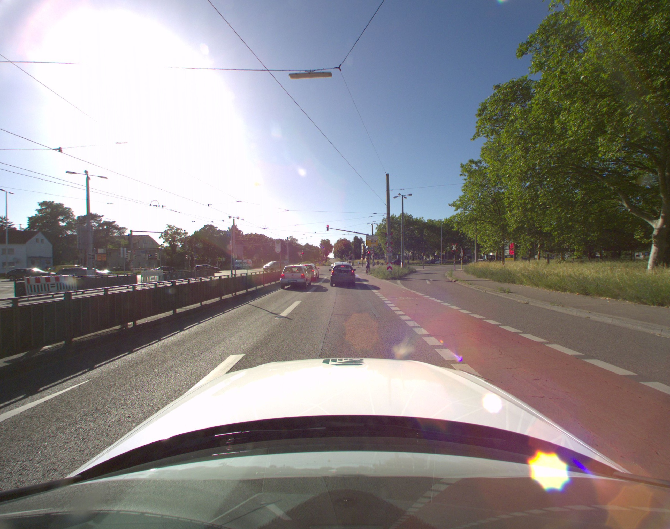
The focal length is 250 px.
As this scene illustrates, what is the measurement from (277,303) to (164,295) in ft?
12.4

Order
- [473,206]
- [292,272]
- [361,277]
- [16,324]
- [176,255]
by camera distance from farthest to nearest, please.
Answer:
[176,255], [473,206], [361,277], [292,272], [16,324]

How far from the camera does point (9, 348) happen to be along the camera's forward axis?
12.3ft

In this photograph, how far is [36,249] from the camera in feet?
181

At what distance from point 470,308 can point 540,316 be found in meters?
1.84

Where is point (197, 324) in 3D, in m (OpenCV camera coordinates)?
(-3.66, 1.56, 6.44)

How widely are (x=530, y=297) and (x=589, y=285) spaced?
84.0 inches

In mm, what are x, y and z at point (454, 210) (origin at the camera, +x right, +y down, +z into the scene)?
(14625, -6569, 31873)

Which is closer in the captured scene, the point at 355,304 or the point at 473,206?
the point at 355,304

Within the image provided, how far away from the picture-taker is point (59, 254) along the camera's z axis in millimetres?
67518

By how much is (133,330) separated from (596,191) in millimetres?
33056

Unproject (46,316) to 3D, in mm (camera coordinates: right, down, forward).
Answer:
(-4958, 888, 4242)

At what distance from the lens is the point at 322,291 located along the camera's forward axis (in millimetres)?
13380

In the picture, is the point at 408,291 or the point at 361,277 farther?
the point at 361,277

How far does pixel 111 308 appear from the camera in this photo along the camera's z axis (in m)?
5.51

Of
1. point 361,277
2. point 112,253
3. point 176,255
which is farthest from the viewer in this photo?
point 112,253

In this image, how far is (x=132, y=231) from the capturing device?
103ft

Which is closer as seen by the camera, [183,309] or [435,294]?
[183,309]

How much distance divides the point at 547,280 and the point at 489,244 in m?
22.2

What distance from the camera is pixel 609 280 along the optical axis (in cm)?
927

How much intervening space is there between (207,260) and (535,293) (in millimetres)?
83048

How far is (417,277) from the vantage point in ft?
79.7

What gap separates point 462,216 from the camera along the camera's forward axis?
3079 cm
